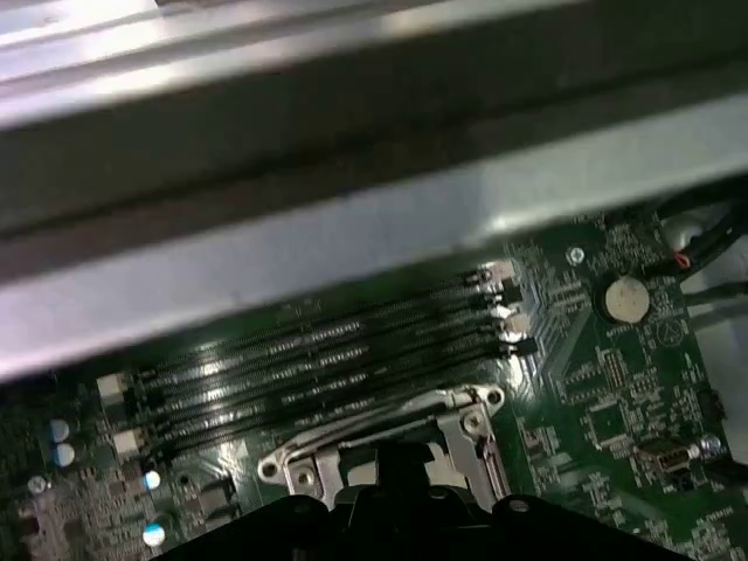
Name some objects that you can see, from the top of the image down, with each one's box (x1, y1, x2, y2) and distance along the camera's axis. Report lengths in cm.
- silver metal bar: [0, 95, 748, 381], 3.6 cm
- black cable: [656, 175, 748, 220], 22.2 cm
- black cable: [642, 203, 748, 282], 21.2 cm
- green circuit board: [0, 216, 748, 561], 15.9 cm
- metal screw: [566, 247, 586, 266], 19.7 cm
- black memory slot: [138, 270, 490, 382], 18.9 cm
- black cable: [684, 282, 748, 306], 22.1 cm
- black memory slot: [153, 313, 480, 423], 18.5 cm
- black memory slot: [144, 335, 503, 459], 18.1 cm
- metal screw: [463, 411, 483, 434], 18.5 cm
- metal screw: [698, 434, 722, 455], 19.7 cm
- metal screw: [297, 468, 314, 486], 17.7 cm
- metal screw: [27, 476, 48, 496], 17.0 cm
- metal screw: [508, 499, 529, 513], 10.4 cm

